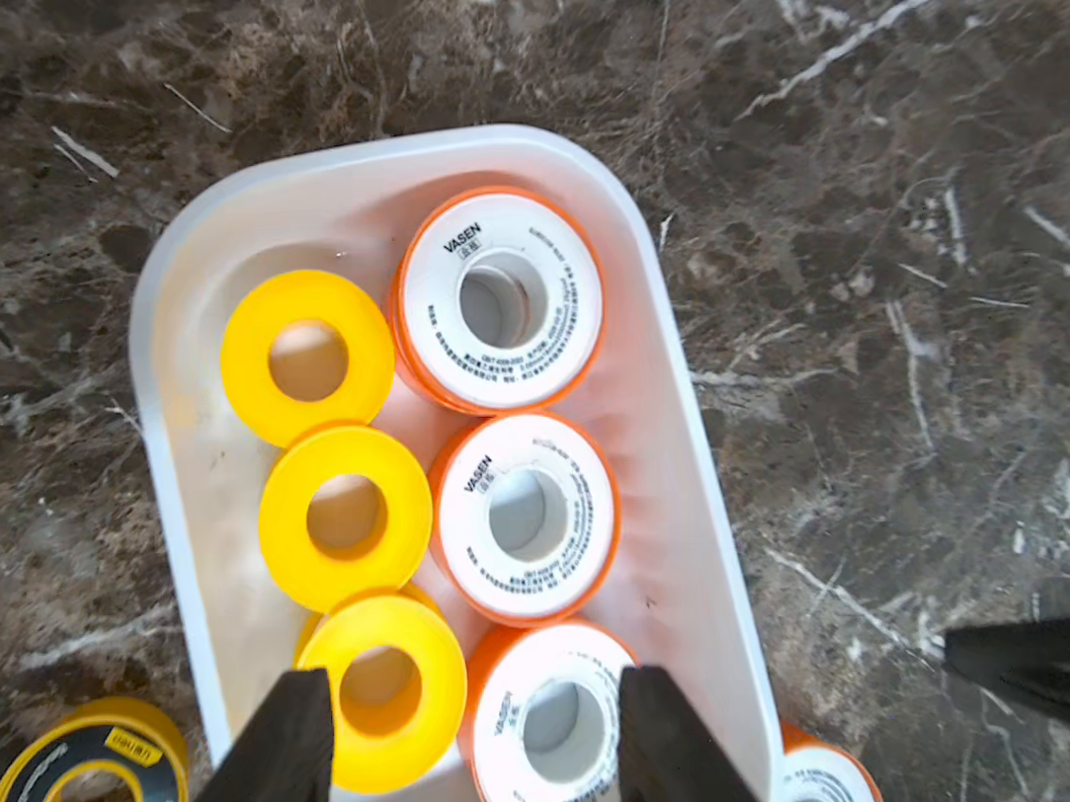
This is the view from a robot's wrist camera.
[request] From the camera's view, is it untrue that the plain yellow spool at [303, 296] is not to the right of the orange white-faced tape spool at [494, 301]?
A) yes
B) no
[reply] B
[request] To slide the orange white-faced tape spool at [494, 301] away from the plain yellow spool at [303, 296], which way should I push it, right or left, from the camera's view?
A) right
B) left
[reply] A
